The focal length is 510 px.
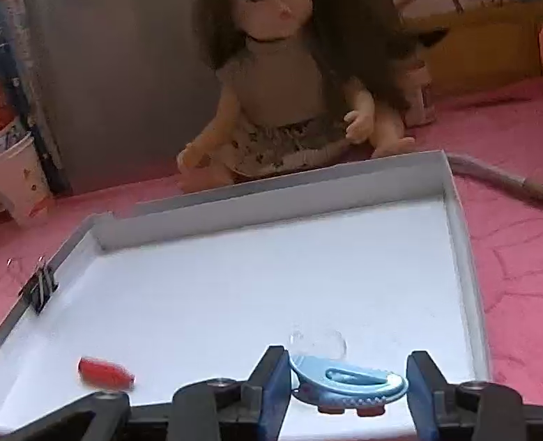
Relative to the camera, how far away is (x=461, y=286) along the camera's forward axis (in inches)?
10.42

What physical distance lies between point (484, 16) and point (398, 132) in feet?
0.537

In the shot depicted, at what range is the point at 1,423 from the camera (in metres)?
0.280

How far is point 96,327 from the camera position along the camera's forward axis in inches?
13.58

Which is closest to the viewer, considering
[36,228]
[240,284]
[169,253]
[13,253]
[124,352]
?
[124,352]

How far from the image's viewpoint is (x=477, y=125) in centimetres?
44.6

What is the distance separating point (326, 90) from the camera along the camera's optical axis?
0.445m

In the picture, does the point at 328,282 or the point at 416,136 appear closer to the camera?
the point at 328,282

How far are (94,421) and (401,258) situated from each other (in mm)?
254

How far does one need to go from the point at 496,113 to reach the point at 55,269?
0.416 meters

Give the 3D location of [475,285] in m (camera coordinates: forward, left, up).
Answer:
(0.221, -0.092, -0.030)

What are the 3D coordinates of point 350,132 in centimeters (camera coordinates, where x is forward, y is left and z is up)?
(39.9, -6.1, 6.9)

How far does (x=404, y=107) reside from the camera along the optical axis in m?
0.444

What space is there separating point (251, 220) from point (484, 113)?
0.250m

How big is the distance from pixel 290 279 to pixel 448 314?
107 mm

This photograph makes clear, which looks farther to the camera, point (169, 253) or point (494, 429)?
point (169, 253)

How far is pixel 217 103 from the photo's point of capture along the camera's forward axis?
0.547m

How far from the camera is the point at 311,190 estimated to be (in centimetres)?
38.0

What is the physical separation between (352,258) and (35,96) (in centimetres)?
46.0

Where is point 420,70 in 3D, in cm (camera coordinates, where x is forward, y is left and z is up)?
(44.8, -13.3, 13.8)

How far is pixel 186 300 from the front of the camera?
0.343 meters

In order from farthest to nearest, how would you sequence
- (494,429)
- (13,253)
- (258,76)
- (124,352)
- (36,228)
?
(36,228) > (13,253) > (258,76) > (124,352) > (494,429)

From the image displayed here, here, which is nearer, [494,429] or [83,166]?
[494,429]
